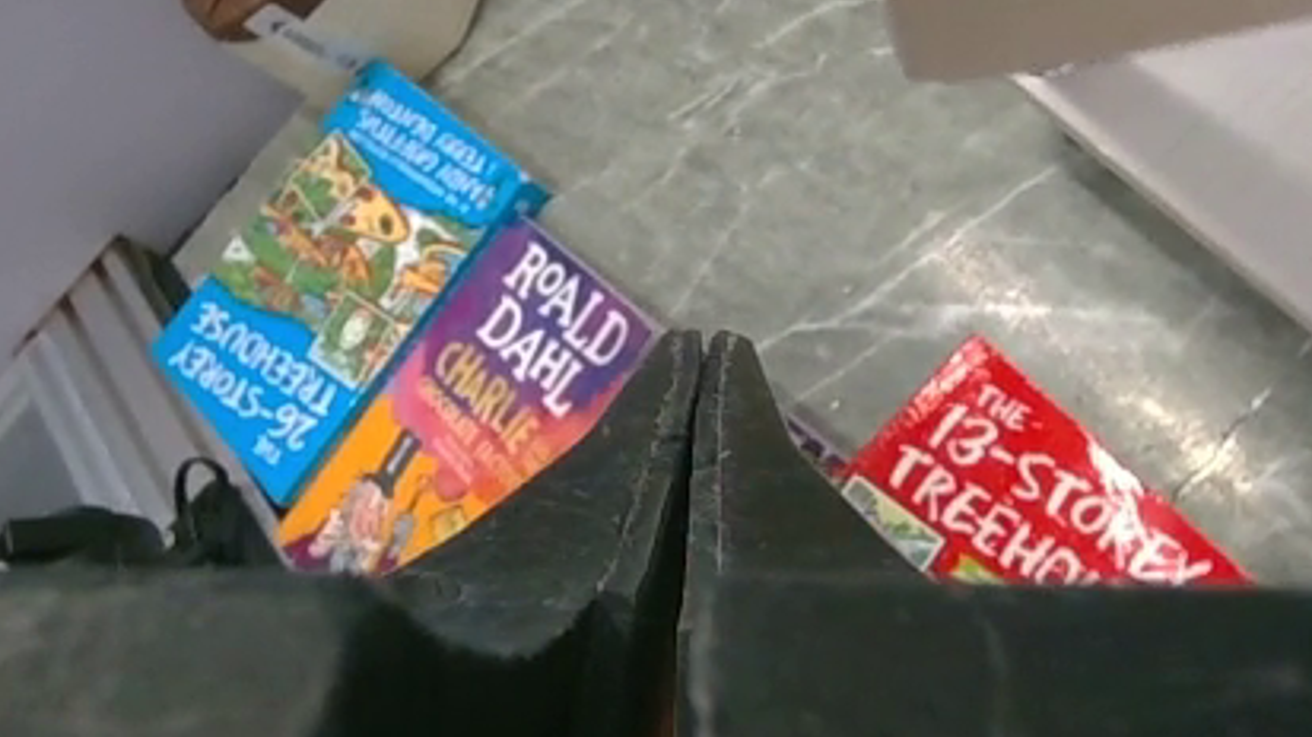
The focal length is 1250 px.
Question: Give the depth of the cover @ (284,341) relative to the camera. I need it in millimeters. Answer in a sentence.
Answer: The estimated depth of the cover @ (284,341) from the camera is 628 millimeters.

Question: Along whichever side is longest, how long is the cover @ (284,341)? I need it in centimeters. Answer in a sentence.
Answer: Measured end to end, the cover @ (284,341) is approximately 19.7 centimeters.

